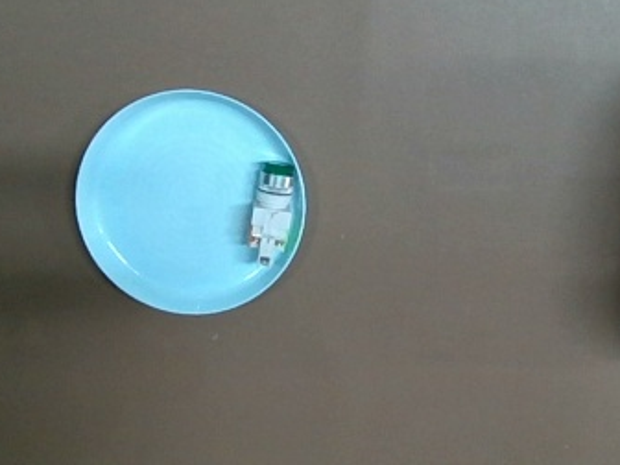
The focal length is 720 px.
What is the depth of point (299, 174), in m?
0.57
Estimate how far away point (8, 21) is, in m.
0.56
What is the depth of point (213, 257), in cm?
59.9
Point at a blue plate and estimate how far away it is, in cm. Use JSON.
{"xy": [168, 168], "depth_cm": 58.3}
